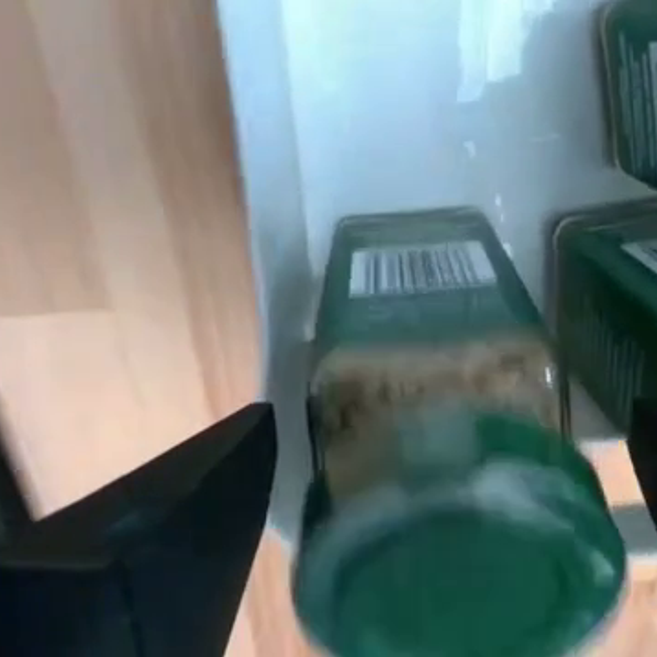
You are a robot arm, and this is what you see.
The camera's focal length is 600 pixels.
Prompt: How much space is there between your fingertips and the green-lidded spice jar at x=461, y=560?
[1] 0.035 meters
[2] 0.068 meters
Response: [1]

